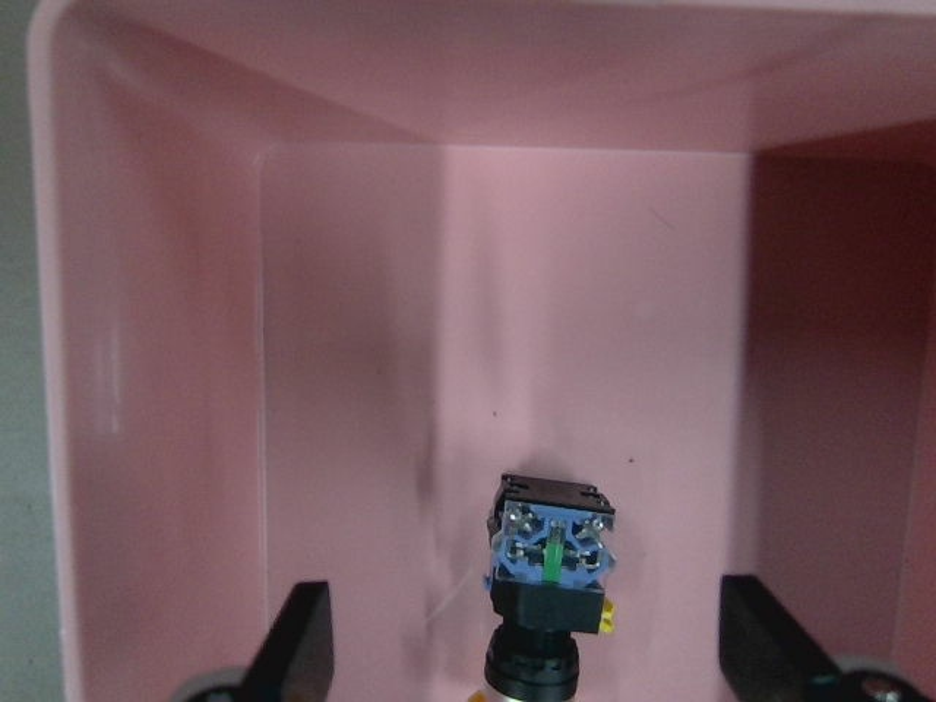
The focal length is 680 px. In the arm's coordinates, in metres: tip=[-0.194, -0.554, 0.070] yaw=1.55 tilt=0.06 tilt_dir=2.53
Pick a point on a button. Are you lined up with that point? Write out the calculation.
Button: at (552, 578)
Spot straight below the gripper: (509, 546)
Offset right in the picture ≈ 0.012 m
Offset up in the picture ≈ -0.009 m
Picture right, in the arm's axes = (cos(yaw), sin(yaw)) = (cos(1.55), sin(1.55)) = (0.021, 1.000)
Picture up, in the arm's axes = (-sin(yaw), cos(yaw)) = (-1.000, 0.021)
Move = offset right × picture right + offset up × picture up = 0.012 × (0.021, 1.000) + (-0.009) × (-1.000, 0.021) = (0.009, 0.012) m
New position = tip + move = (-0.194, -0.554) + (0.009, 0.012) = (-0.185, -0.542) m
Distance to move = √(0.009² + 0.012²) = 0.015 m
Lined up (within 0.02 m)? 0.015 < 0.02, so yes
